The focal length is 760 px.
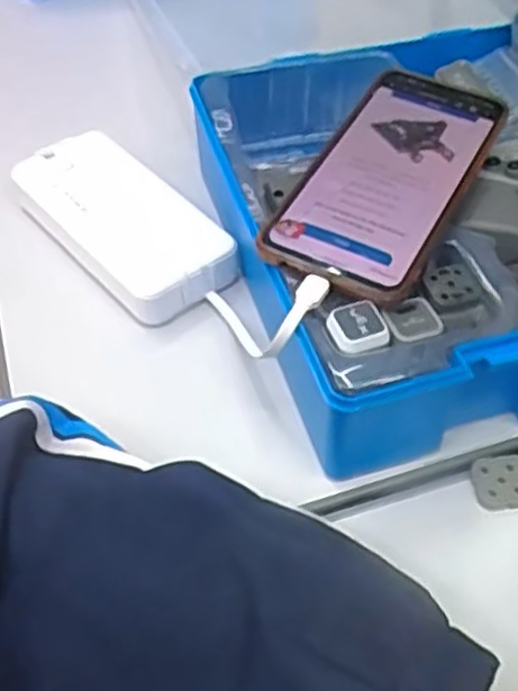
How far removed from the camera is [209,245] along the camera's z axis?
425mm

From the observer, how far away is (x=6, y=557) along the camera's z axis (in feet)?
0.93

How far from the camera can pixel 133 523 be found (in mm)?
286

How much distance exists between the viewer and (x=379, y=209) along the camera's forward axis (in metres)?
0.37

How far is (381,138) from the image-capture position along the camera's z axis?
0.40 meters

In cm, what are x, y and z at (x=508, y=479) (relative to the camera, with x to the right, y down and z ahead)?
(11.9, 6.4, 35.8)

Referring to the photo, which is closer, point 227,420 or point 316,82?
point 227,420

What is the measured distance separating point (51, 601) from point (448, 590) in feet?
0.57

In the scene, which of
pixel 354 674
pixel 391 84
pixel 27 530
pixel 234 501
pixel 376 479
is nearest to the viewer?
pixel 354 674

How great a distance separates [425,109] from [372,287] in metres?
0.13

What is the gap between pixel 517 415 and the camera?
14.85 inches

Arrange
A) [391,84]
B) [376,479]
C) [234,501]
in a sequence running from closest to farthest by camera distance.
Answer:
[234,501] → [376,479] → [391,84]

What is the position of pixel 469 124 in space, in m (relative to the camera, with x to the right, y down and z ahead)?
(0.111, -0.117, 0.401)

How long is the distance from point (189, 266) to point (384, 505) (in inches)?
6.40

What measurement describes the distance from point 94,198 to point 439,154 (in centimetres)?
20.6

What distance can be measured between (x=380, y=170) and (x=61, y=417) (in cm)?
19.5

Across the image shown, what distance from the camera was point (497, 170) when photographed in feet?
1.33

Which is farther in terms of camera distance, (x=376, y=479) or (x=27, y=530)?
(x=376, y=479)

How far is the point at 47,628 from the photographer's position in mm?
280

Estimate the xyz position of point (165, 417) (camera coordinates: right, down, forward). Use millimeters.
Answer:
(-48, 37, 399)

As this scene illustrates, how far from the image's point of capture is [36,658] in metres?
0.28

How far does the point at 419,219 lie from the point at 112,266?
175 millimetres

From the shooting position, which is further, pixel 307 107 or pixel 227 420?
pixel 307 107
